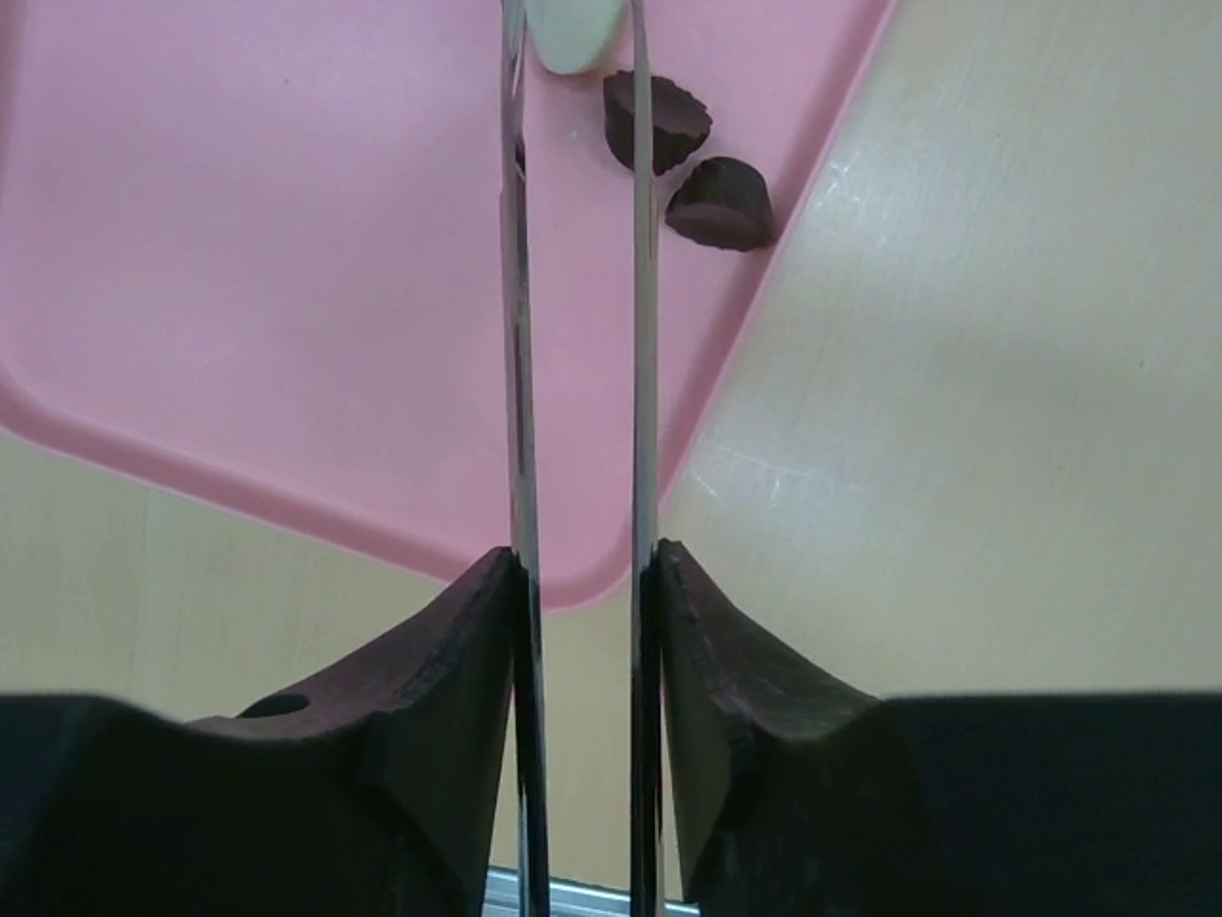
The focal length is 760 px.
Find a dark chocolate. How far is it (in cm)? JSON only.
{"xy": [718, 209], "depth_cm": 20.3}
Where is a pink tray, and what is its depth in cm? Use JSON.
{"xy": [252, 249], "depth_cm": 22.1}
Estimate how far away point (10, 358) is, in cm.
22.8
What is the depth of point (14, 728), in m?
0.033
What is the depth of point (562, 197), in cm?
21.9
